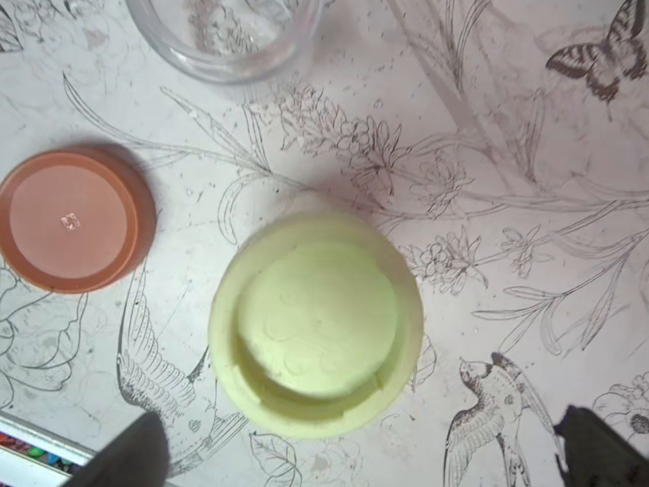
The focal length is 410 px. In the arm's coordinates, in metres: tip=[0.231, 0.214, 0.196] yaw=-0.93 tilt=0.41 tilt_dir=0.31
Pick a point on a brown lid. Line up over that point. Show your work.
Brown lid: pixel (75, 215)
Spot straight below the gripper: (343, 327)
Error right in the image: about -0.151 m
Error up in the image: about 0.032 m
Image right, in the arm's axes = (cos(yaw), sin(yaw)) = (cos(-0.93), sin(-0.93)) = (0.598, -0.802)
Image up, in the arm's axes = (-sin(yaw), cos(yaw)) = (0.802, 0.598)
Move = error right * image right + error up * image up = -0.151 * (0.598, -0.802) + 0.032 * (0.802, 0.598) = (-0.065, 0.140) m
Target = tip + move = (0.231, 0.214) + (-0.065, 0.140) = (0.166, 0.354) m
Distance to move = sqrt((-0.065)^2 + 0.140^2) = 0.154 m
Lined up before the move (within 0.02 m)? 0.154 >= 0.02, so no
